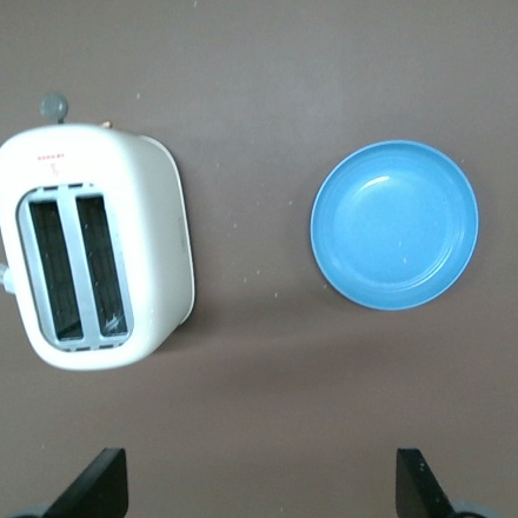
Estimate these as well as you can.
Which way should the end effector shift to line up with the blue plate at column 394, row 226, left or right?
A) left
B) right
B
In the gripper's camera frame: up or down to point at the blue plate at column 394, row 226?
A) up
B) down
A
What distance separates the blue plate at column 394, row 226 from the camera?
A) 21.7in
B) 45.7in
A
